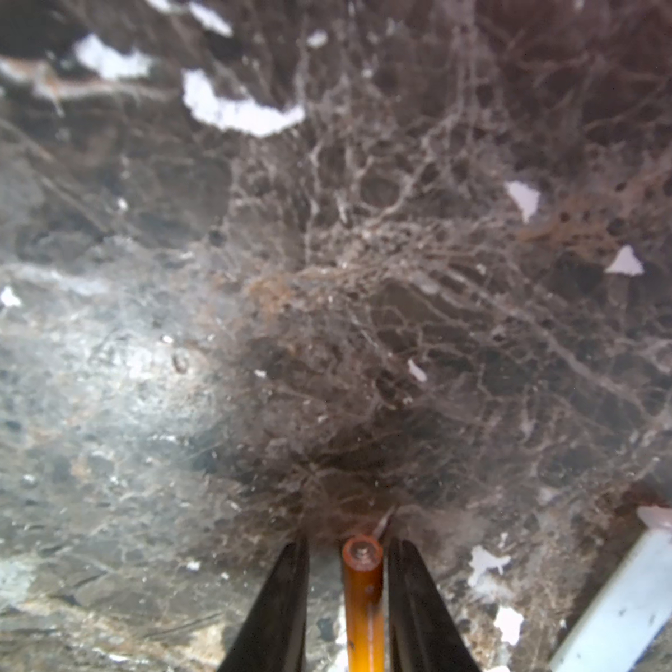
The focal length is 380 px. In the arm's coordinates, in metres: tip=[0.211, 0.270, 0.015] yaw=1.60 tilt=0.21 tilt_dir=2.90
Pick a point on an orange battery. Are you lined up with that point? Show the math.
Orange battery: at (362, 587)
Going straight down, the gripper lands at: (342, 563)
Error right in the image ≈ 0.005 m
Error up in the image ≈ -0.003 m
Image right, in the arm's axes = (cos(yaw), sin(yaw)) = (cos(1.60), sin(1.60)) = (-0.029, 1.000)
Image up, in the arm's axes = (-sin(yaw), cos(yaw)) = (-1.000, -0.029)
Move = error right × image right + error up × image up = 0.005 × (-0.029, 1.000) + (-0.003) × (-1.000, -0.029) = (0.003, 0.005) m
Target = tip + move = (0.211, 0.270) + (0.003, 0.005) = (0.214, 0.275) m
Length of the move = √(0.003² + 0.005²) = 0.006 m
Lined up (within 0.02 m)? 0.006 < 0.02, so yes
